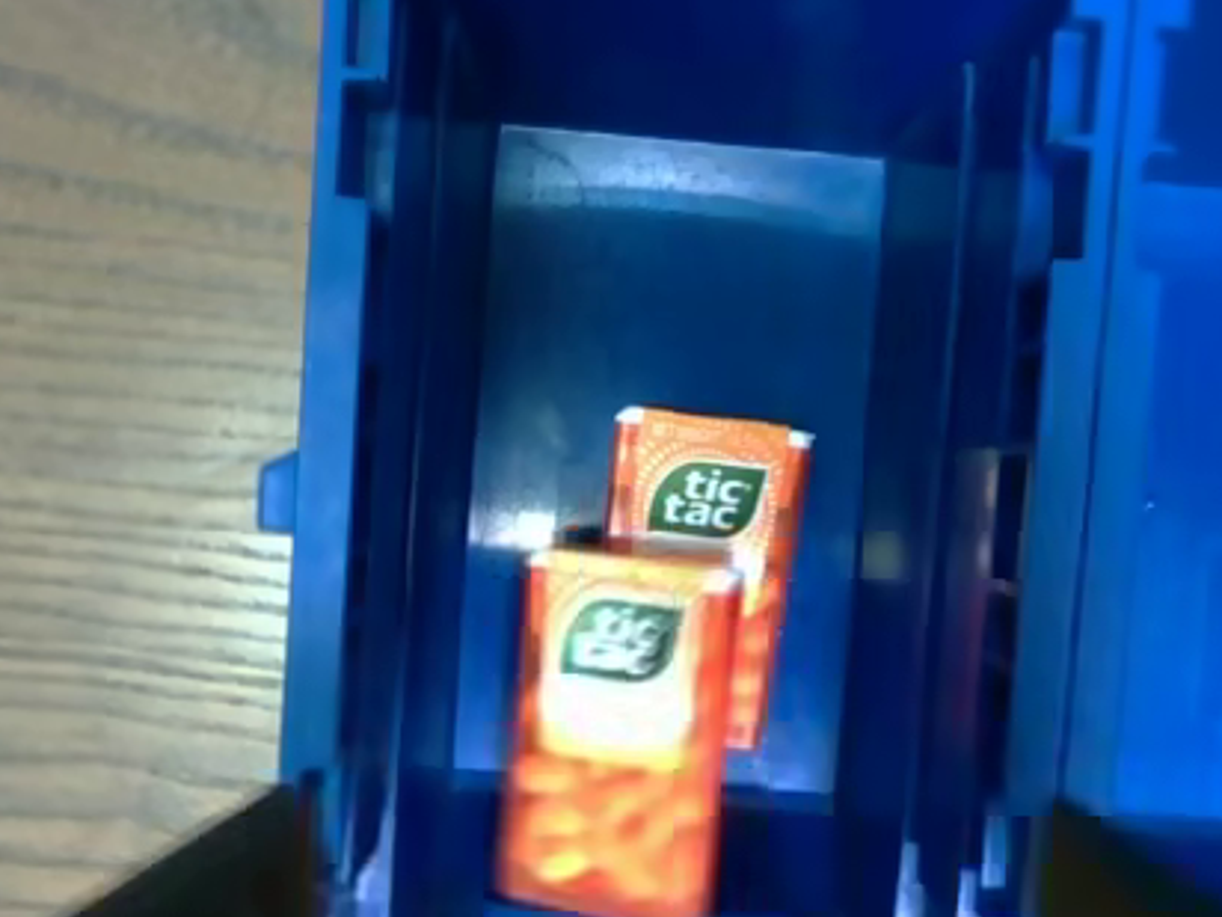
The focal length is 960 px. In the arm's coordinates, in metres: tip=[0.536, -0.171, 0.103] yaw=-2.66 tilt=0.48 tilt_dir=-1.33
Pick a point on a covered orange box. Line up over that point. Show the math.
Covered orange box: at (719, 497)
Where the gripper would land: (632, 721)
Offset right in the picture ≈ 0.015 m
Offset up in the picture ≈ 0.036 m
Picture right, in the arm's axes = (cos(yaw), sin(yaw)) = (cos(-2.66), sin(-2.66)) = (-0.886, -0.463)
Picture up, in the arm's axes = (-sin(yaw), cos(yaw)) = (0.463, -0.886)
Move = offset right * picture right + offset up * picture up = 0.015 * (-0.886, -0.463) + 0.036 * (0.463, -0.886) = (0.003, -0.039) m
New position = tip + move = (0.536, -0.171) + (0.003, -0.039) = (0.539, -0.210) m
Length of the move = sqrt(0.003^2 + (-0.039)^2) = 0.039 m
Already lined up (within 0.02 m)? 0.039 >= 0.02, so no
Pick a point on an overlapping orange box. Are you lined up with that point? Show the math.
Overlapping orange box: at (609, 740)
Where the gripper would land: (632, 721)
Offset right in the picture ≈ -0.004 m
Offset up in the picture ≈ -0.003 m
Picture right, in the arm's axes = (cos(yaw), sin(yaw)) = (cos(-2.66), sin(-2.66)) = (-0.886, -0.463)
Picture up, in the arm's axes = (-sin(yaw), cos(yaw)) = (0.463, -0.886)
Move = offset right * picture right + offset up * picture up = -0.004 * (-0.886, -0.463) + (-0.003) * (0.463, -0.886) = (0.002, 0.005) m
New position = tip + move = (0.536, -0.171) + (0.002, 0.005) = (0.538, -0.166) m
Length of the move = sqrt(0.002^2 + 0.005^2) = 0.005 m
Lined up (within 0.02 m)? 0.005 < 0.02, so yes
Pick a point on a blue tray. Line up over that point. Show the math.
Blue tray: at (351, 408)
Where the gripper would land: (632, 721)
Offset right in the picture ≈ -0.035 m
Offset up in the picture ≈ 0.046 m
Picture right, in the arm's axes = (cos(yaw), sin(yaw)) = (cos(-2.66), sin(-2.66)) = (-0.886, -0.463)
Picture up, in the arm's axes = (-sin(yaw), cos(yaw)) = (0.463, -0.886)
Move = offset right * picture right + offset up * picture up = -0.035 * (-0.886, -0.463) + 0.046 * (0.463, -0.886) = (0.052, -0.025) m
New position = tip + move = (0.536, -0.171) + (0.052, -0.025) = (0.588, -0.196) m
Length of the move = sqrt(0.052^2 + (-0.025)^2) = 0.058 m
Already lined up (within 0.02 m)? 0.058 >= 0.02, so no
